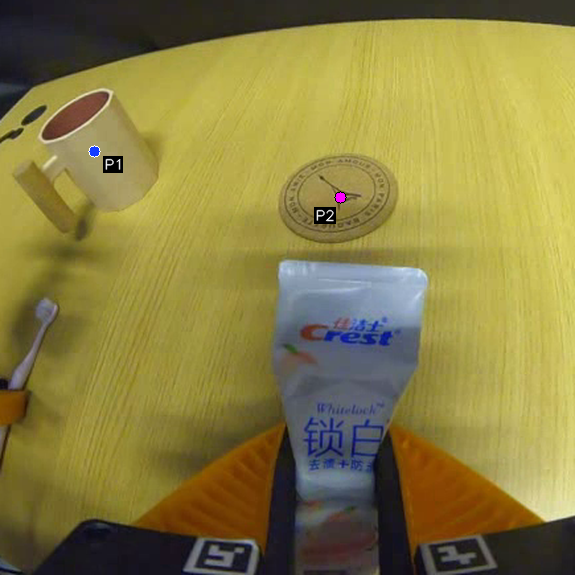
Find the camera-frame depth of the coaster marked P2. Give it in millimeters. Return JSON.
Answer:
{"result_mm": 312}
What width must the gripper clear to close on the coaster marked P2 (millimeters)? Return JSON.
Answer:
{"result_mm": 85}
